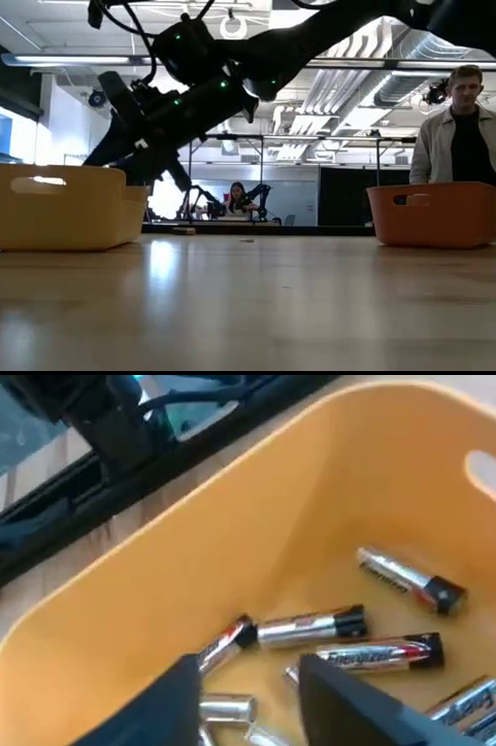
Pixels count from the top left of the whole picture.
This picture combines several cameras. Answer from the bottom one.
Seen from the wrist camera, the batteries at (347, 631) is offset from the fingertips by 0.046 m to the right.
Relative to the gripper, the yellow tray at (182, 563) is on the left.
